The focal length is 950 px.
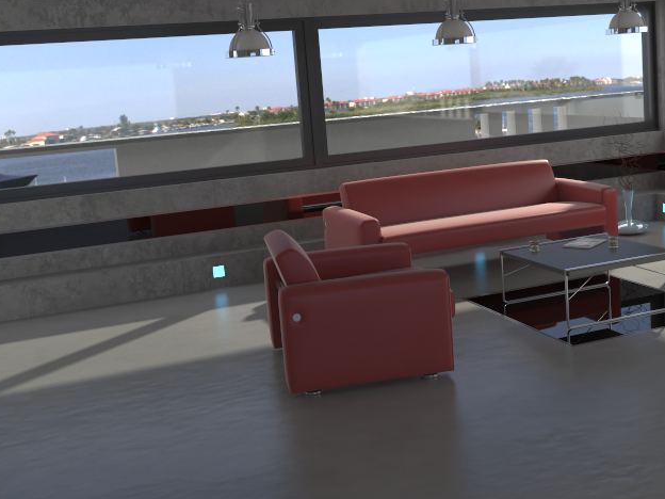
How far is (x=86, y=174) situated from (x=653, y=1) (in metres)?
6.54

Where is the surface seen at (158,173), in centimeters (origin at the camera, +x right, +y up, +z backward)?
(-164, 72, -902)

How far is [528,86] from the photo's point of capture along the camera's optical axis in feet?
33.6

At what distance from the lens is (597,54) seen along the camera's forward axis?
10.5m

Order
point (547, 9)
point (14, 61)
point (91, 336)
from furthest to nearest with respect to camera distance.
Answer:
point (547, 9) → point (14, 61) → point (91, 336)

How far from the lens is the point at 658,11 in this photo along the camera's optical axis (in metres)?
10.5

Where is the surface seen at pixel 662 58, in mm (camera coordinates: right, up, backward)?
(3804, 2204, -10584)

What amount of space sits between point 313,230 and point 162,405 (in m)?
3.92

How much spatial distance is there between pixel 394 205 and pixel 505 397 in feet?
11.9

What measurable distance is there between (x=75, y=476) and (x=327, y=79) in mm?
5504

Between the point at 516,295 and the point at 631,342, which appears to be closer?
the point at 631,342

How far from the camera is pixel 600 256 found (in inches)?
273

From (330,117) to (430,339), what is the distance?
14.0ft

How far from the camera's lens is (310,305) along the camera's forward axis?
5622 millimetres

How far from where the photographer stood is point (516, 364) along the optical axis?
5991 mm

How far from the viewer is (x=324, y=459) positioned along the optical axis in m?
4.83

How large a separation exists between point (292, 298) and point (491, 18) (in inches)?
215

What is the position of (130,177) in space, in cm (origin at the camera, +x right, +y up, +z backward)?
(-187, 67, -894)

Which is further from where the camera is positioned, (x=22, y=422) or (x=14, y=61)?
(x=14, y=61)

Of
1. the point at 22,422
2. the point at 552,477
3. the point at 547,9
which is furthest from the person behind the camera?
the point at 547,9

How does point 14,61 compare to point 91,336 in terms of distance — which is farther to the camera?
point 14,61

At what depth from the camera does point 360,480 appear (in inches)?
179

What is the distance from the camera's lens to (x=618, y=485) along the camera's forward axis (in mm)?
4215
